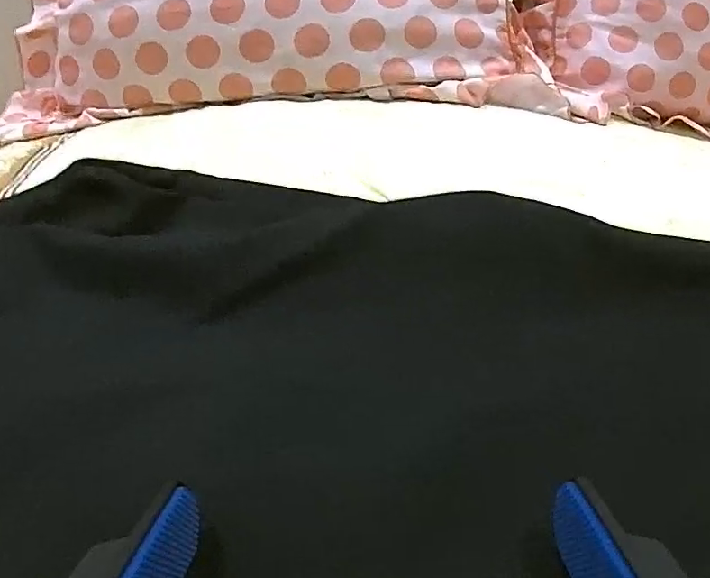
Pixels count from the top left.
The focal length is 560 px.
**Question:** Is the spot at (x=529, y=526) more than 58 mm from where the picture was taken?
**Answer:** Yes

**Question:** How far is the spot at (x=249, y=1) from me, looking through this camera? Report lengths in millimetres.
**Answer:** Its depth is about 402 mm.

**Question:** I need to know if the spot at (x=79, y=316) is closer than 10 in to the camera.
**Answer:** Yes

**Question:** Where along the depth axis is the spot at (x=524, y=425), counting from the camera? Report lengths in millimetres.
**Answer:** Roughly 149 mm.

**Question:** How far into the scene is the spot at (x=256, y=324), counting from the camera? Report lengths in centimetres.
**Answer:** I'd say 18.6 cm.

